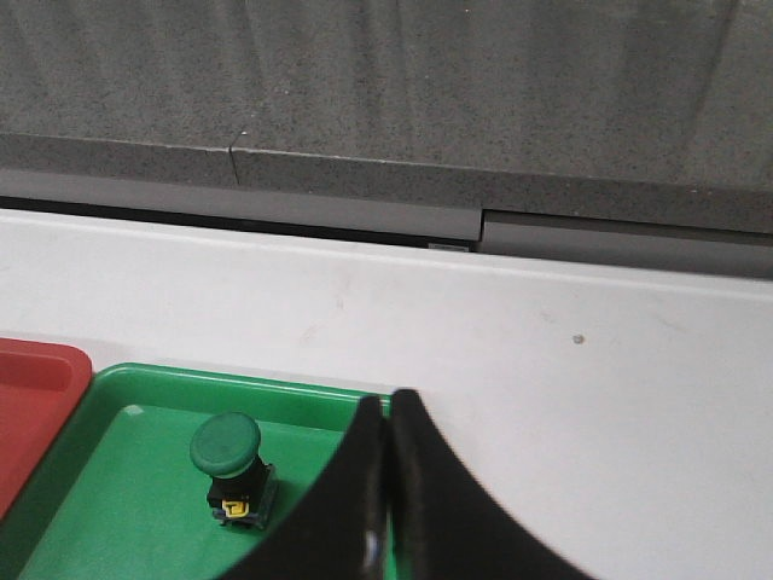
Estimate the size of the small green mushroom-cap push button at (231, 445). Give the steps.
Actual size ≈ 3.7 cm
Opposite edges: (191, 445), (259, 445)
Apparent size = 259 − 191 = 68 px
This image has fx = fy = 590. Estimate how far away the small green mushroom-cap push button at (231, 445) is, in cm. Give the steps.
Depth = focal length × actual size / apparent size = 590 × 3.7 / 68 = 32.1 cm
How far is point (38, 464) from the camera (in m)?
0.373
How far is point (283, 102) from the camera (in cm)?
58.2
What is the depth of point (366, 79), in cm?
61.5
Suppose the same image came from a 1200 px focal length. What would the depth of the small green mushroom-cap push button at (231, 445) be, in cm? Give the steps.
Depth = focal length × actual size / apparent size = 1200 × 3.7 / 68 = 65.3 cm
